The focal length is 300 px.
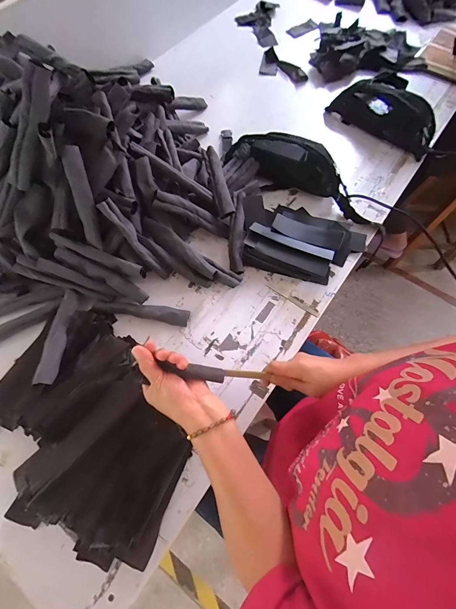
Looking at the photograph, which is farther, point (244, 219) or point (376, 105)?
point (376, 105)

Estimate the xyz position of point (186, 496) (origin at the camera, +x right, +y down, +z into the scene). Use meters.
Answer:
(-0.065, 0.305, 0.474)

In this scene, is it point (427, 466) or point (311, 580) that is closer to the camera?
point (427, 466)

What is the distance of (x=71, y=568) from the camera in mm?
428

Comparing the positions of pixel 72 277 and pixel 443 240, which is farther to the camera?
pixel 443 240

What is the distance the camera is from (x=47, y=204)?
0.572 m

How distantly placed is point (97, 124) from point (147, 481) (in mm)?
583

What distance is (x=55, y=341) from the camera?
508 mm

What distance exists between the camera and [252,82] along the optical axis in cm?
101.4

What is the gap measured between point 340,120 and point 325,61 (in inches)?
8.41

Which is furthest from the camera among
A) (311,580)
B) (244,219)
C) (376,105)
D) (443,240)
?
(443,240)

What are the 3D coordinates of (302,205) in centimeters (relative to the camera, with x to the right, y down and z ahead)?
(18.1, -24.1, 72.6)

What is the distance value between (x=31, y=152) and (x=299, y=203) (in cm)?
55.4

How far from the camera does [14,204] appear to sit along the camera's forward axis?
1.769 ft

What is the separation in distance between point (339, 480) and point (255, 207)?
543mm

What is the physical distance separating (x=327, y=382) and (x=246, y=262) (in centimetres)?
31.1

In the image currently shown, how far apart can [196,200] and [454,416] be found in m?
0.570

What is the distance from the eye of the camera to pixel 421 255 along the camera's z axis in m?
1.528

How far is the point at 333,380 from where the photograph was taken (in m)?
0.423

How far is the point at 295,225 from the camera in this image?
0.666 meters

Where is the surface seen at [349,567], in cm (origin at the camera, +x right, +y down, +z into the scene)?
(8.9, 19.1, 21.7)

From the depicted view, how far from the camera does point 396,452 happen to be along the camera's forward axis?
0.249 meters

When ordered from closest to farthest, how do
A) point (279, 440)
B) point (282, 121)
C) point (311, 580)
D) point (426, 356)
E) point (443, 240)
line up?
point (311, 580)
point (426, 356)
point (279, 440)
point (282, 121)
point (443, 240)
